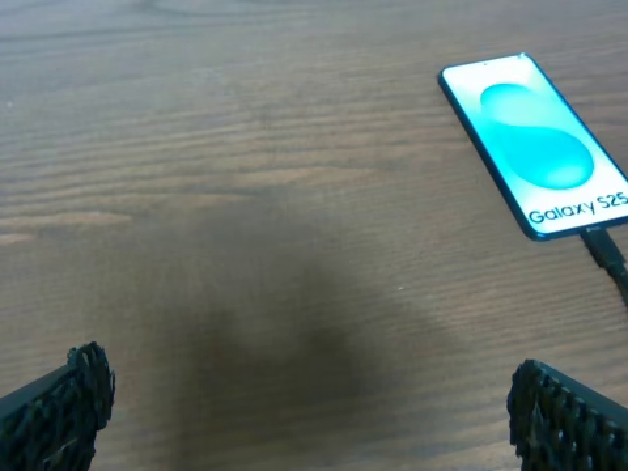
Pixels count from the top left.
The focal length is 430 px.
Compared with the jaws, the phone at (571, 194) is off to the right.
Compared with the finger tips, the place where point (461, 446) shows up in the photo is lower.
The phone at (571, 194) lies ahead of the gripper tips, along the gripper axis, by 7in.
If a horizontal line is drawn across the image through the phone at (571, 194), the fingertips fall below it.
